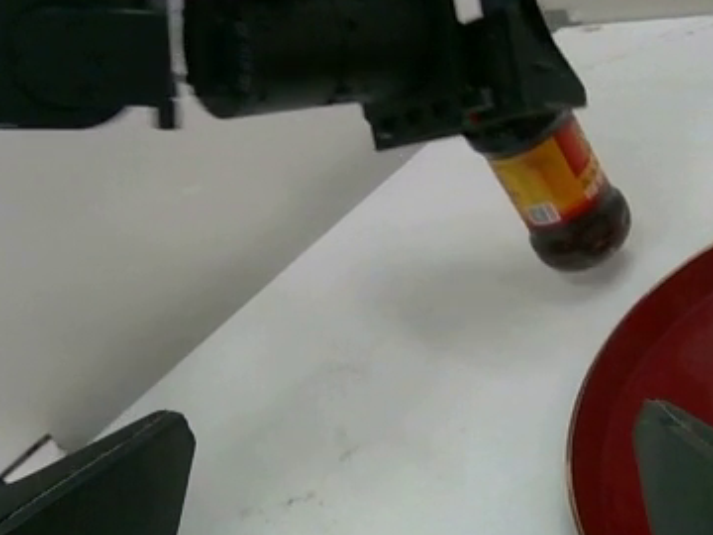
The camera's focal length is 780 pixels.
Euclidean distance the surface at (573, 121) to the surface at (420, 428): 21cm.
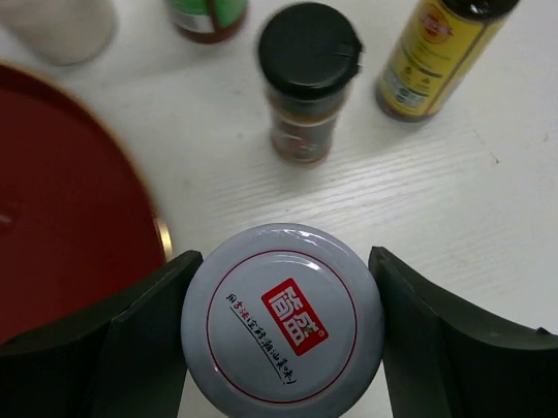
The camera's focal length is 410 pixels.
Euclidean distance the surface at (135, 367) to the surface at (253, 86): 21cm.
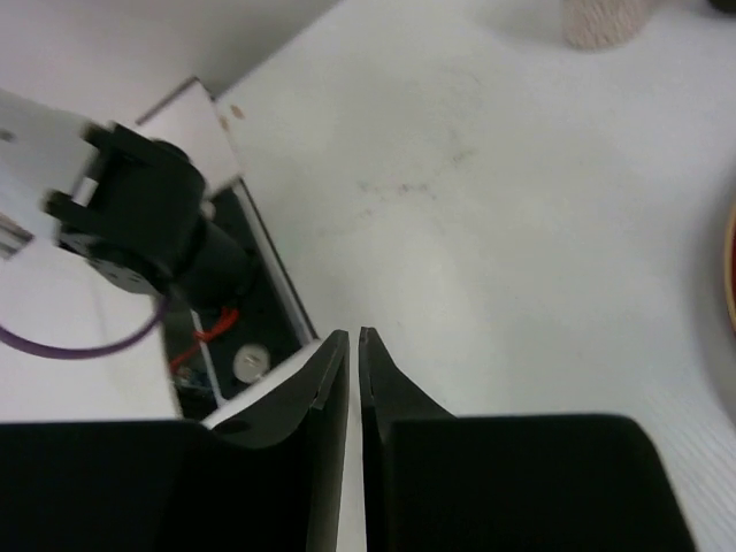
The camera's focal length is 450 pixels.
Euclidean distance the surface at (671, 93) to the surface at (704, 445): 22cm.
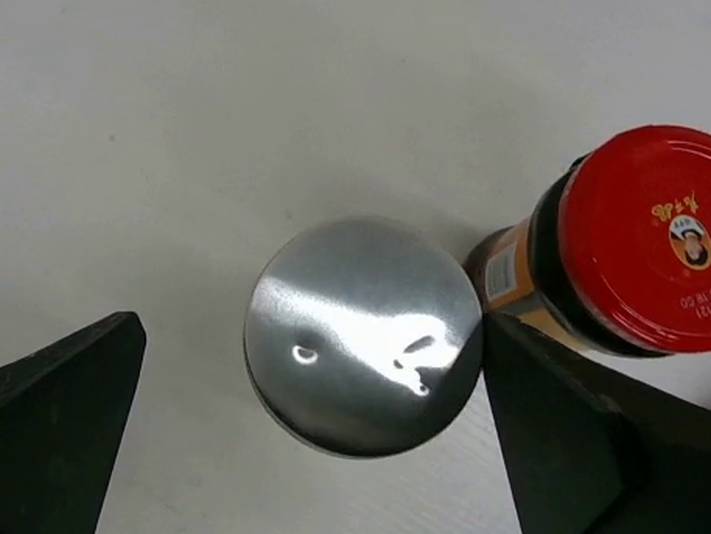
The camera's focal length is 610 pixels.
Euclidean distance the surface at (164, 298) to the surface at (13, 379): 19cm.
